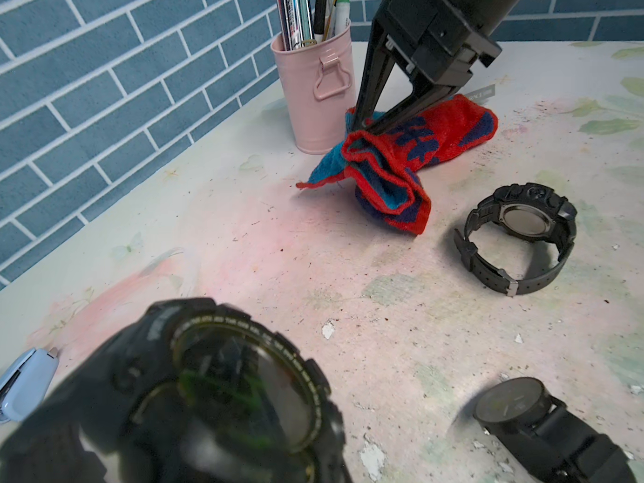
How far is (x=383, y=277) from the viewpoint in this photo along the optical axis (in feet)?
0.888

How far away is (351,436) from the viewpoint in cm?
19.3

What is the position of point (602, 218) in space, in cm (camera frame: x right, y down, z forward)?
(23.2, -1.6, 27.0)

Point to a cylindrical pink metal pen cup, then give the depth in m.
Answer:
(310, 98), 0.369 m

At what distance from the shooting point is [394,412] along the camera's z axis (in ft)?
0.650

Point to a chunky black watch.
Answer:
(242,397)

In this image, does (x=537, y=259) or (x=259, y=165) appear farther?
(x=259, y=165)

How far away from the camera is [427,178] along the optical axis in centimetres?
34.5

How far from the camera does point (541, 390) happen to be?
6.37 inches

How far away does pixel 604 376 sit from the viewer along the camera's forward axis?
0.192 metres

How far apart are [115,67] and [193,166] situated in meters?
0.155

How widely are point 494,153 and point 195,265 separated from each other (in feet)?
1.109

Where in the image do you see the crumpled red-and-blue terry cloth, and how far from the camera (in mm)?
(397,186), 258 mm

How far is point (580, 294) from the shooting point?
9.08 inches

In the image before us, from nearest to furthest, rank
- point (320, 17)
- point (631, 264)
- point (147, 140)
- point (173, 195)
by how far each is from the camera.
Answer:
point (631, 264) → point (320, 17) → point (173, 195) → point (147, 140)

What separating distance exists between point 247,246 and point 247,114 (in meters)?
0.315

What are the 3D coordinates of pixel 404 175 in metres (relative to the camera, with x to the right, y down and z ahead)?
(0.063, -0.046, 0.252)

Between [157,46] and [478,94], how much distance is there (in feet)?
1.517

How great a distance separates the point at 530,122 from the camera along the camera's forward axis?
37.5cm

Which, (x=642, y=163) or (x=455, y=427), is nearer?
(x=455, y=427)
